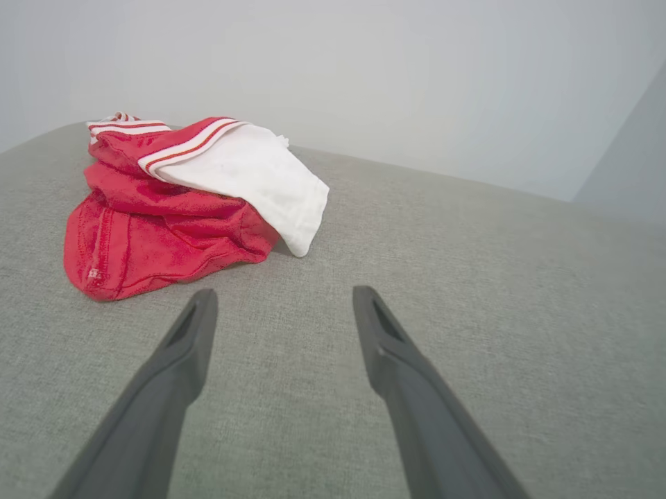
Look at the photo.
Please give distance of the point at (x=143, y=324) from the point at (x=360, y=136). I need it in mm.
549 mm.
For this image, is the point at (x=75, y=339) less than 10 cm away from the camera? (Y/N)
N.
